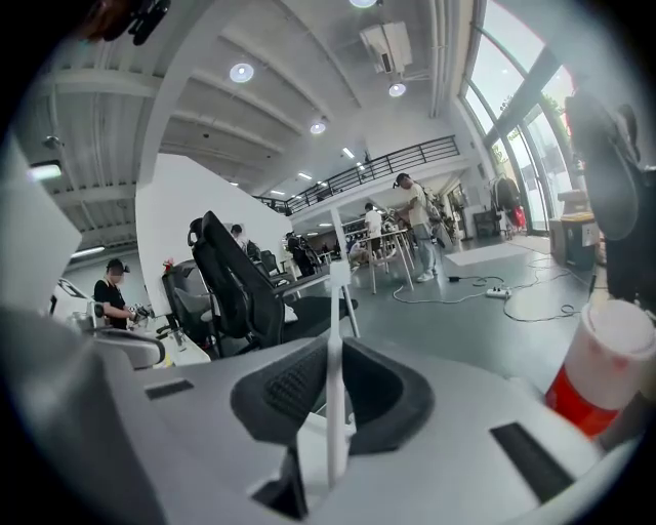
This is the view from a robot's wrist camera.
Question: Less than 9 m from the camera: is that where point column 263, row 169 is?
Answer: yep

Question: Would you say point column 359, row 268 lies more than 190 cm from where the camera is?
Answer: yep

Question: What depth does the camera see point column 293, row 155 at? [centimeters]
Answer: 578.8 cm

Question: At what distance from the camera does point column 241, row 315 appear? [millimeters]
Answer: 885 mm

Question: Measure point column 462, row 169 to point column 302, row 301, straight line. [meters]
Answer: 6.416 m

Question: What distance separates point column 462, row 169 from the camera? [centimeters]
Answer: 391.3 cm

